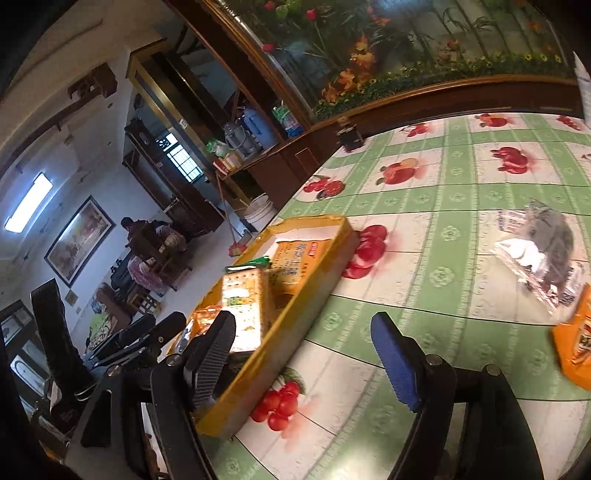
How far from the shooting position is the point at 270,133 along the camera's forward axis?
146.4 cm

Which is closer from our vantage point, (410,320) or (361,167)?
(410,320)

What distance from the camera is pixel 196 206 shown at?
3.43 m

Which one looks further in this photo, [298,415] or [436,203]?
[436,203]

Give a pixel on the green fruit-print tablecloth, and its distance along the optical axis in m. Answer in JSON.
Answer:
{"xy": [443, 229], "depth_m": 0.215}

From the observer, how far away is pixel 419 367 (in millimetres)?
68

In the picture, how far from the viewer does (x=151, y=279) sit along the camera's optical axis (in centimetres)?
271.9

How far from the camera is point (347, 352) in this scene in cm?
18.8

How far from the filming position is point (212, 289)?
0.34 metres

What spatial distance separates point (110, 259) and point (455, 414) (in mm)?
5197

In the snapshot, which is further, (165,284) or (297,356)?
(165,284)

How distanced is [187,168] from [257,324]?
5.46m

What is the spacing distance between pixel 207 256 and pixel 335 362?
3079 mm

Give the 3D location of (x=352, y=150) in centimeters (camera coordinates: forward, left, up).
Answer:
(53.5, -13.3, 26.8)

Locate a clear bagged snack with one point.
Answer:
[543, 262]

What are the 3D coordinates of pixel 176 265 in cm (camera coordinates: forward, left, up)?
(295.3, 182.4, -15.8)

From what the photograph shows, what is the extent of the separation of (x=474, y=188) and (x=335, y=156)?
1.326 ft

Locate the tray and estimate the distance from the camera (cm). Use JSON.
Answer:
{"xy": [296, 314], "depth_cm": 20.9}

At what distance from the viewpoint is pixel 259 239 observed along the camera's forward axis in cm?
38.9

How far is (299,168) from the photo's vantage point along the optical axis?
4.793 ft
